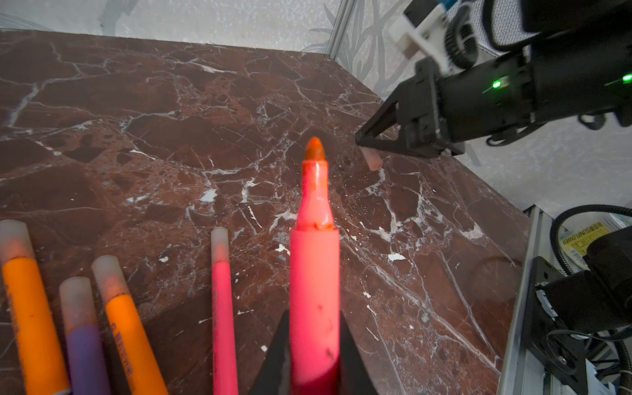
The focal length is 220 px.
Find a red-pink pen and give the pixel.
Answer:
(314, 267)

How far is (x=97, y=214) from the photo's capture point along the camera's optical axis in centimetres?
20.2

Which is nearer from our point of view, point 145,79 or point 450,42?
point 450,42

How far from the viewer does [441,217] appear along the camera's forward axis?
382mm

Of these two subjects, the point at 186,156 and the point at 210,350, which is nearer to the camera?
the point at 210,350

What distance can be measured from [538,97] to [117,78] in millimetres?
485

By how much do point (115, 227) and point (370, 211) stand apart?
0.295 metres

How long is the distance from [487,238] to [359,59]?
626 millimetres

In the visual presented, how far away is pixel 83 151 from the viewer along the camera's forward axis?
23.5 cm

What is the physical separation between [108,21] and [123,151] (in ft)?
1.058

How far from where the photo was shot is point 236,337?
0.181 metres

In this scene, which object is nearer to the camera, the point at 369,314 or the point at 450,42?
the point at 450,42

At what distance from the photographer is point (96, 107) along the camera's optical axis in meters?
0.278

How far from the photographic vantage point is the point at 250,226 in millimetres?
248

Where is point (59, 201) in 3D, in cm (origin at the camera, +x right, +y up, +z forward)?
(-22.9, -0.5, 19.8)

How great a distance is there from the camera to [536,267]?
1.205 ft

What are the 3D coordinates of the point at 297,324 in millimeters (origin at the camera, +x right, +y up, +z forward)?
(-5, -35, 65)

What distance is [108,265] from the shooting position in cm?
17.2
